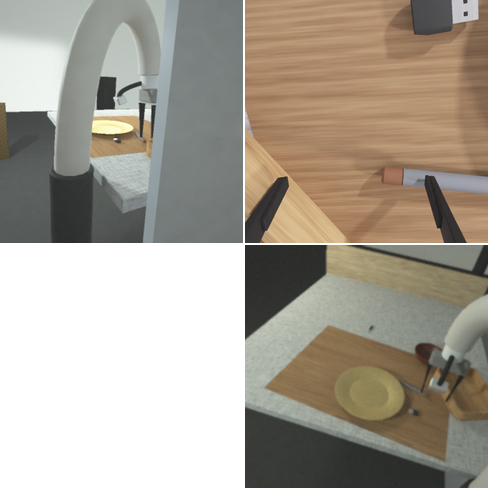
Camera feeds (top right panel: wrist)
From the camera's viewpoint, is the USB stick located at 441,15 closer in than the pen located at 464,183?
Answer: Yes
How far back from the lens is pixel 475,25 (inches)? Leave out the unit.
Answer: 4.7
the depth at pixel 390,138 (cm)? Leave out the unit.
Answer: 14.8
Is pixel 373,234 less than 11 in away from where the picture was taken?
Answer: Yes
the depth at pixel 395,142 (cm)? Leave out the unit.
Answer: 14.9
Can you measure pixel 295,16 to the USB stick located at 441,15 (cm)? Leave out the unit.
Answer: 6.9
